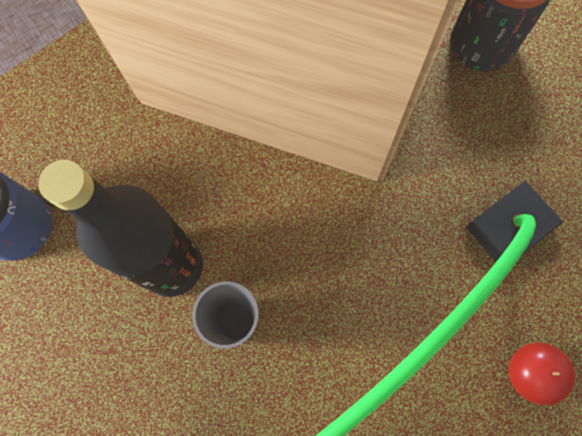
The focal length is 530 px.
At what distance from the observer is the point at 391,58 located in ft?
1.35

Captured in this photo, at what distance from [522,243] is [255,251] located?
31.3 centimetres

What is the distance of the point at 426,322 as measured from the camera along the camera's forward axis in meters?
0.61

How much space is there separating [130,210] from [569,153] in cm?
54.3

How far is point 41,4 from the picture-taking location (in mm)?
1642

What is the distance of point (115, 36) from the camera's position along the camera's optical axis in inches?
21.47

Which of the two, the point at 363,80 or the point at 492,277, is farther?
the point at 363,80

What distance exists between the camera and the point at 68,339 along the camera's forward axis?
61.6cm

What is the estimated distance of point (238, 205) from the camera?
0.66m

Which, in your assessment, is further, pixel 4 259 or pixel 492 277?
pixel 4 259

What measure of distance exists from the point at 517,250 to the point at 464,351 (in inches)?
8.65

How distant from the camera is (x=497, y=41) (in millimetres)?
629

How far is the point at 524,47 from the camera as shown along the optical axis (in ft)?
2.32

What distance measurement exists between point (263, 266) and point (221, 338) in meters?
0.10

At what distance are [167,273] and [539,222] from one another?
1.390 ft

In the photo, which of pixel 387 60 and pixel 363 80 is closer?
pixel 387 60

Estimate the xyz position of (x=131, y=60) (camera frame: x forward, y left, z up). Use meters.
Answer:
(0.585, 0.177, 0.175)

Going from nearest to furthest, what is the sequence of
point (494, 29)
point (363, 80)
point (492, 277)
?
point (492, 277) < point (363, 80) < point (494, 29)

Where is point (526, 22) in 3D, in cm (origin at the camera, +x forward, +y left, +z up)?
(59.5, -26.6, 22.1)

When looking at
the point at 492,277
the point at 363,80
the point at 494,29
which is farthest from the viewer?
the point at 494,29

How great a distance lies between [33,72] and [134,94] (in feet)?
0.48

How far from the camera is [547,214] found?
0.61m

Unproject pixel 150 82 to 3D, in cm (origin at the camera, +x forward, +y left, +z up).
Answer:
(62.2, 16.6, 16.1)
